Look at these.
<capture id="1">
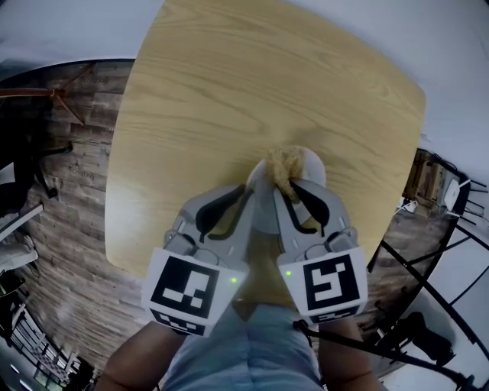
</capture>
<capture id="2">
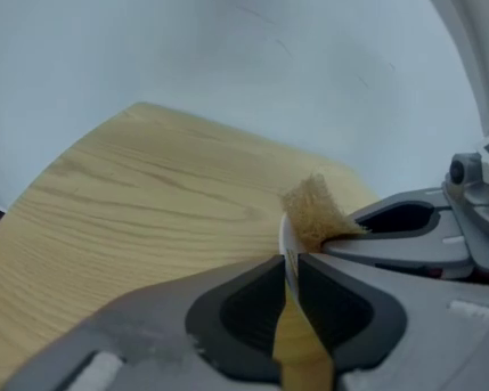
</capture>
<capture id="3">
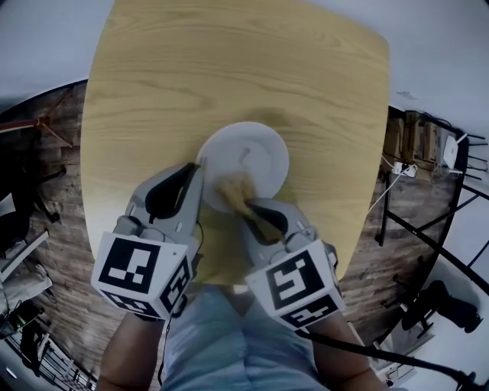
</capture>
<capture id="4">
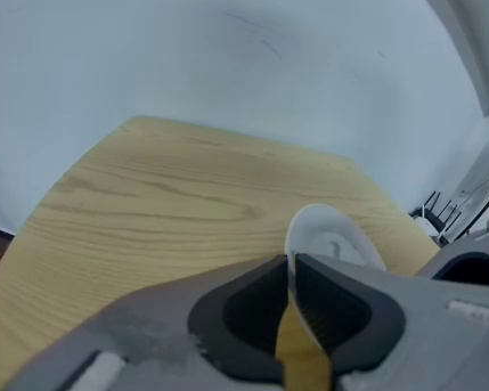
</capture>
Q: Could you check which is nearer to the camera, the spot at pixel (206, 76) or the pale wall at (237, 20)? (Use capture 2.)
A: The pale wall at (237, 20).
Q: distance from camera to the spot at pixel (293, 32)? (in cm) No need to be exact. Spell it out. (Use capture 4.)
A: Twenty-four centimetres.
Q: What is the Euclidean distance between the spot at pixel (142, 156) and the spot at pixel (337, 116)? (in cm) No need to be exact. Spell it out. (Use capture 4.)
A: Forty-four centimetres.
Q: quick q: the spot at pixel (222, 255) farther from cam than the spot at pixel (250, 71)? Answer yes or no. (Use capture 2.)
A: No.
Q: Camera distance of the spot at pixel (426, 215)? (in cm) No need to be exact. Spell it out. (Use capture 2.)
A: Nine centimetres.
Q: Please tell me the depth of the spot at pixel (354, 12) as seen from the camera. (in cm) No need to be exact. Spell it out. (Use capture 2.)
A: Eighteen centimetres.
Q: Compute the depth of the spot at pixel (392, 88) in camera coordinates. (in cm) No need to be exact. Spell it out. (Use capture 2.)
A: Twenty-nine centimetres.
